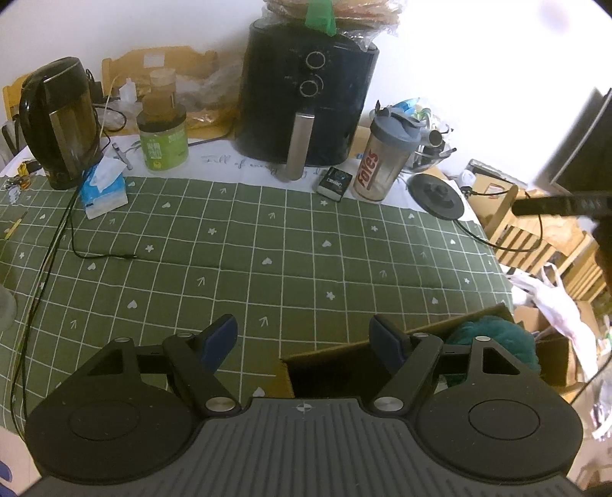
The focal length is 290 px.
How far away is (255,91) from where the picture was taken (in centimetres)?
43.4

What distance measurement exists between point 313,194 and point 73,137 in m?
0.49

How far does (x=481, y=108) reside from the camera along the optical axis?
28.26 inches

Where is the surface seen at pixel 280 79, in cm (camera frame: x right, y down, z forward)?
(-3.8, -28.6, 40.4)

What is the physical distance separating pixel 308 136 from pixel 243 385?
38.6cm

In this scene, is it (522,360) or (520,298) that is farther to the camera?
(520,298)

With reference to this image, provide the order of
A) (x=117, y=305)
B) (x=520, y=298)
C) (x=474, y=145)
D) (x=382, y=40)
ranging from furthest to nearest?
1. (x=474, y=145)
2. (x=382, y=40)
3. (x=520, y=298)
4. (x=117, y=305)

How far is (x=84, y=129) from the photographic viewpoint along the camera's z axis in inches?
15.59

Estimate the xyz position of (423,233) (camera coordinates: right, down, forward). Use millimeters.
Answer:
(237, -41, 528)

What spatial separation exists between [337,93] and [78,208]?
51.0cm

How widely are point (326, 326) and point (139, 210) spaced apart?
0.36 m

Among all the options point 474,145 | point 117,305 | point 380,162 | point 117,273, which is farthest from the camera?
point 474,145

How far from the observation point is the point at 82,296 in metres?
0.32

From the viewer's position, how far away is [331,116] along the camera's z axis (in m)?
0.46

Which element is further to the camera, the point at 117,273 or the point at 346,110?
the point at 346,110

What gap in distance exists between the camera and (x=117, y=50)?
0.57 meters

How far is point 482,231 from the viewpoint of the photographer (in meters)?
0.58

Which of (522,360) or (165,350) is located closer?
(165,350)

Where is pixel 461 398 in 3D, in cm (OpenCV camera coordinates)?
(3.9, 3.5, 5.5)

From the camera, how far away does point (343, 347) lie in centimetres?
20.0

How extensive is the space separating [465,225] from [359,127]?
0.36 meters

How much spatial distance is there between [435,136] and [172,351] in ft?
1.70

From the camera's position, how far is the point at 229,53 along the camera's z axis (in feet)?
2.08
